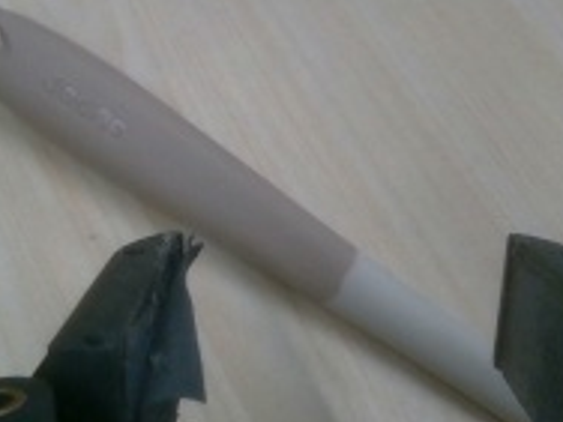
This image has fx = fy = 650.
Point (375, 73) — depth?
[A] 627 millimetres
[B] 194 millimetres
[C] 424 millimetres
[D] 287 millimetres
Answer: B
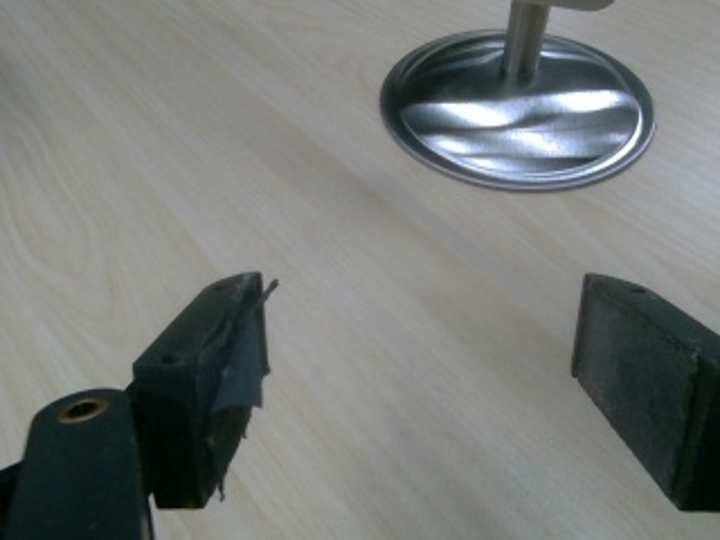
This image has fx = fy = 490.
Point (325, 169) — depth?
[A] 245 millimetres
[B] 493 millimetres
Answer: A
